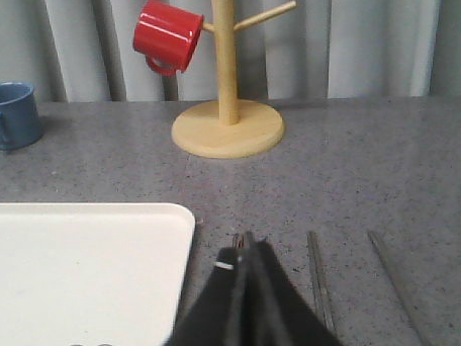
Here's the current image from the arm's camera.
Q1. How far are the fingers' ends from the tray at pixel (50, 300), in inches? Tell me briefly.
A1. 13.8 inches, roughly.

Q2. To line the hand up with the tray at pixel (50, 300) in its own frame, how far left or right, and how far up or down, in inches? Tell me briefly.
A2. Move the gripper 6.3 inches left and 7.6 inches down.

